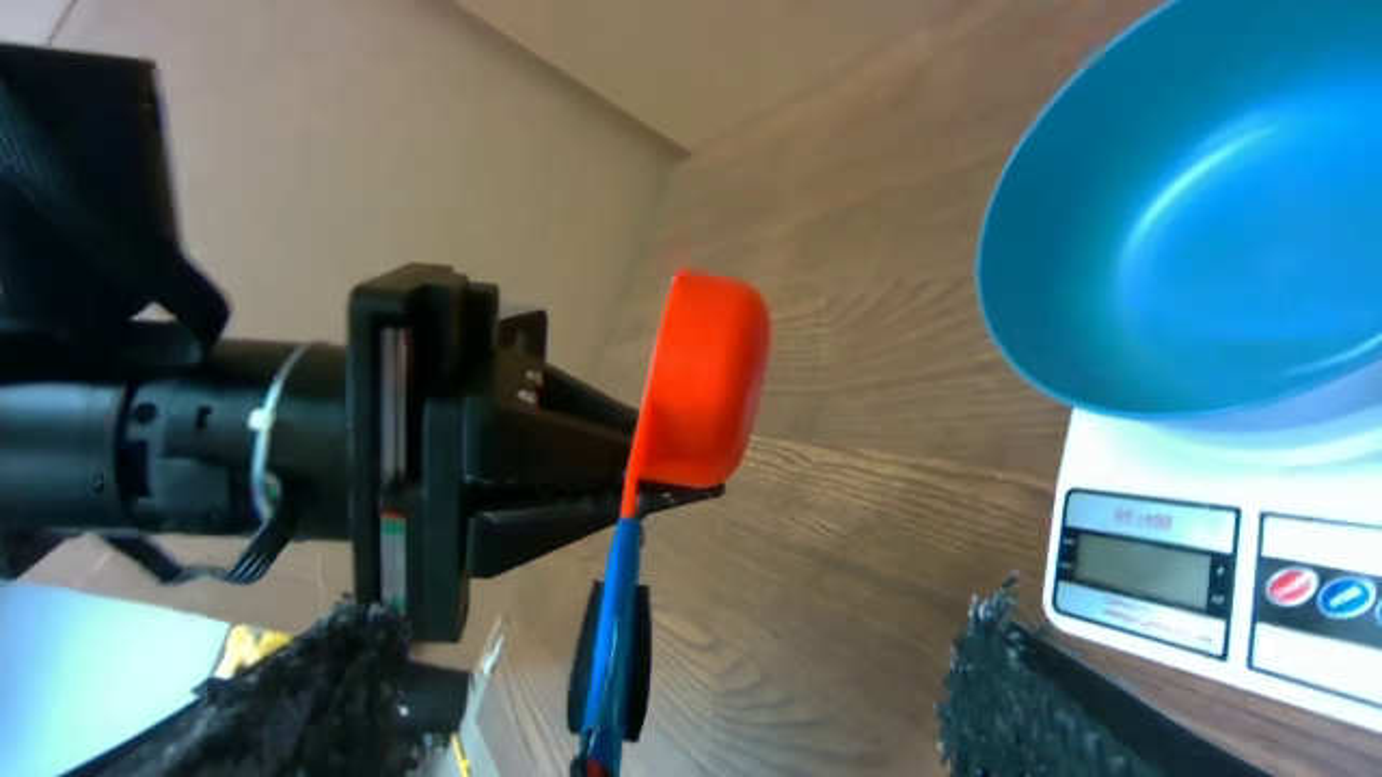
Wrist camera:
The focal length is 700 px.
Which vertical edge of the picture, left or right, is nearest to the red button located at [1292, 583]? right
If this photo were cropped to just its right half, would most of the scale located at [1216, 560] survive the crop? yes
